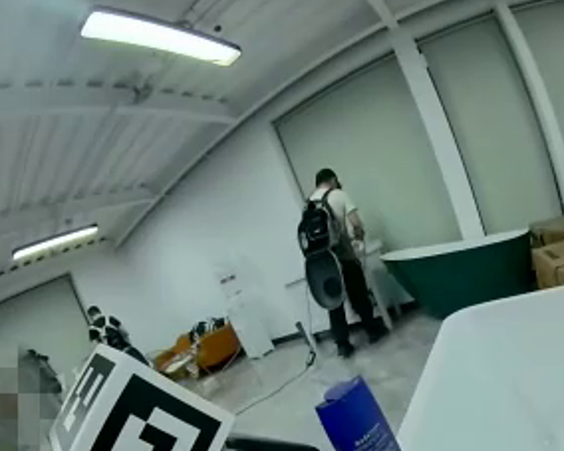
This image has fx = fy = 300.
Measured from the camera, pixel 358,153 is 326.0 centimetres away.
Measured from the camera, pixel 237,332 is 384.6 centimetres away.
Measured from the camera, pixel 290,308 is 373.9 centimetres away.
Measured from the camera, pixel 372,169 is 318.5 centimetres away.
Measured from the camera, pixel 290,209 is 363.5 centimetres away.
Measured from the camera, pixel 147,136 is 362.9 centimetres away.
